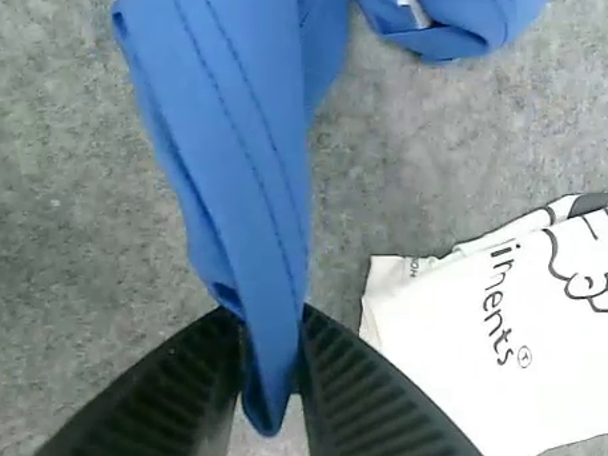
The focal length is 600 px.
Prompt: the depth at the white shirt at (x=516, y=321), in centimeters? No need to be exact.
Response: about 32 cm

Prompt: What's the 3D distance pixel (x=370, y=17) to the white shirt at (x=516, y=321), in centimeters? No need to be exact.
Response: about 18 cm

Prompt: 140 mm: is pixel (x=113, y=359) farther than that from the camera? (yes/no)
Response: yes

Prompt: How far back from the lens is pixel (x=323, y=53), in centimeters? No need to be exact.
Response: about 23 cm

